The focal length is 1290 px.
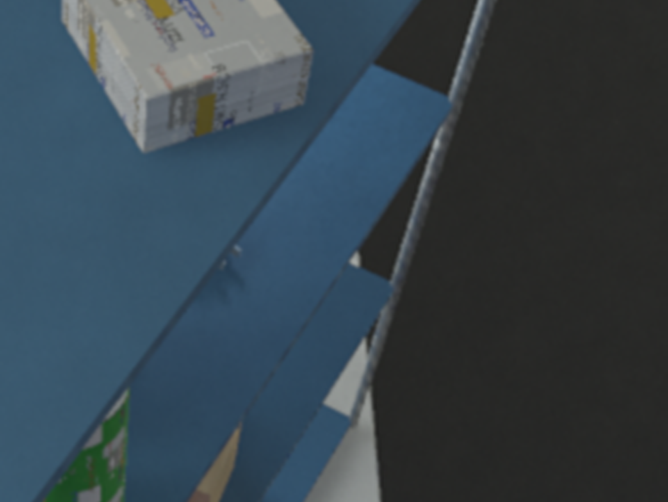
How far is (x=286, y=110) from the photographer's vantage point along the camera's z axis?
53.4 centimetres

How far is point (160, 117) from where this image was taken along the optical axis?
0.50 meters

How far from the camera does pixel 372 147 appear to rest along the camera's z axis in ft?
2.61

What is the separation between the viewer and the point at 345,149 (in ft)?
2.60
